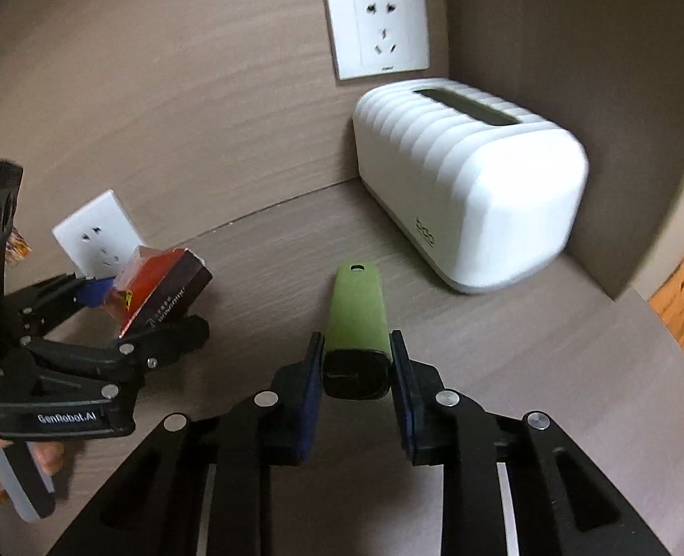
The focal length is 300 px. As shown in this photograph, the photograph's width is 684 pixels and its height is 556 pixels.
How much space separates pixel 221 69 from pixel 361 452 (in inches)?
10.38

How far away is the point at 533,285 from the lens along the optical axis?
0.570 feet

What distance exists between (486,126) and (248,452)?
0.174 m

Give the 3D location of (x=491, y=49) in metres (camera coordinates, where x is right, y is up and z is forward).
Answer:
(0.113, 0.175, 0.160)

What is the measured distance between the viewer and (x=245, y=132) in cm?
21.7

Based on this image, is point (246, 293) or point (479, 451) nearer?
point (479, 451)

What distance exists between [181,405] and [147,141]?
0.198 metres

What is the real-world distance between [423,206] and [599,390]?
0.157 m

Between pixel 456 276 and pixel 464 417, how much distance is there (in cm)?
10.8

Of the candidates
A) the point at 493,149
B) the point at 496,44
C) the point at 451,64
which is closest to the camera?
the point at 493,149

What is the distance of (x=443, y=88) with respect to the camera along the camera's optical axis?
18.8 cm

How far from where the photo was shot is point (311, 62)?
0.191 metres

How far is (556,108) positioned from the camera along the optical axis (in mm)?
137

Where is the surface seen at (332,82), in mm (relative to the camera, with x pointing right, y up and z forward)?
(-10, 158, 208)

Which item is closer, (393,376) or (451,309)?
(393,376)

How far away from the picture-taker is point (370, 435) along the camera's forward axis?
135 millimetres

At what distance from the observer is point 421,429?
0.227ft

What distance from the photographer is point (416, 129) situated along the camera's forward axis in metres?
0.156

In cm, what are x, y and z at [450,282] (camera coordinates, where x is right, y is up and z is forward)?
(6.5, -0.3, 17.5)

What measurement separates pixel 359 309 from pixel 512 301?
4.21 inches

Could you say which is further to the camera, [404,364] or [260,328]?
[260,328]

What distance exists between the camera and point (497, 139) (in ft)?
0.412

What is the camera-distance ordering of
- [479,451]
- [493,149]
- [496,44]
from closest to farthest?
[479,451]
[493,149]
[496,44]
